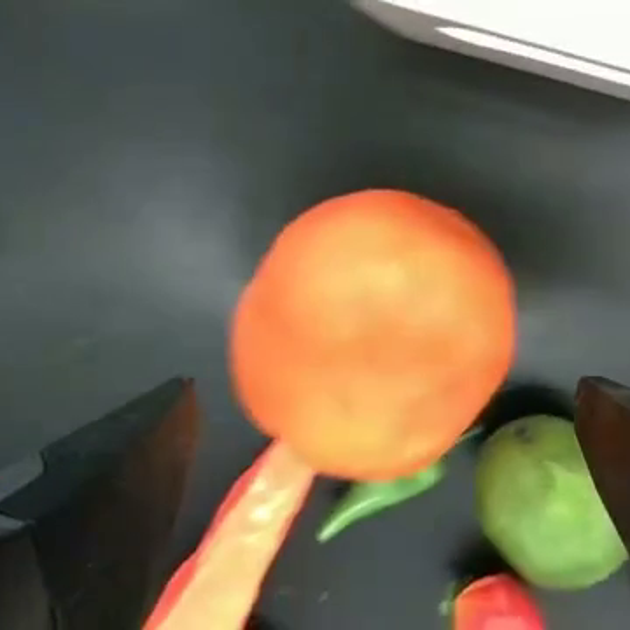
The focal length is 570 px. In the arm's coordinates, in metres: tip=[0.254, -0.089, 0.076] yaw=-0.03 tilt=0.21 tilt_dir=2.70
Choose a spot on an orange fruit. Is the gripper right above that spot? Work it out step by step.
Orange fruit: pixel (375, 324)
Spot straight below the gripper: (411, 374)
Gap right in the picture ≈ -0.008 m
Gap up in the picture ≈ 0.011 m
Picture right, in the arm's axes = (cos(yaw), sin(yaw)) = (cos(-0.03), sin(-0.03)) = (1.000, -0.030)
Picture up, in the arm's axes = (-sin(yaw), cos(yaw)) = (0.030, 1.000)
Move = gap right × picture right + gap up × picture up = -0.008 × (1.000, -0.030) + 0.011 × (0.030, 1.000) = (-0.008, 0.011) m
Goal = tip + move = (0.254, -0.089) + (-0.008, 0.011) = (0.246, -0.078) m
Length of the move = √((-0.008)² + 0.011²) = 0.014 m
Lined up (within 0.02 m)? 0.014 < 0.02, so yes
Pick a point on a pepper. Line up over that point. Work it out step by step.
Pepper: pixel (207, 597)
Spot straight below the gripper: (411, 374)
Gap right in the picture ≈ -0.073 m
Gap up in the picture ≈ -0.106 m
Picture right, in the arm's axes = (cos(yaw), sin(yaw)) = (cos(-0.03), sin(-0.03)) = (1.000, -0.030)
Picture up, in the arm's axes = (-sin(yaw), cos(yaw)) = (0.030, 1.000)
Move = gap right × picture right + gap up × picture up = -0.073 × (1.000, -0.030) + (-0.106) × (0.030, 1.000) = (-0.076, -0.104) m
Goal = tip + move = (0.254, -0.089) + (-0.076, -0.104) = (0.178, -0.193) m
Length of the move = √((-0.076)² + (-0.104)²) = 0.129 m
Lined up before moving (within 0.02 m)? 0.129 ≥ 0.02, so no
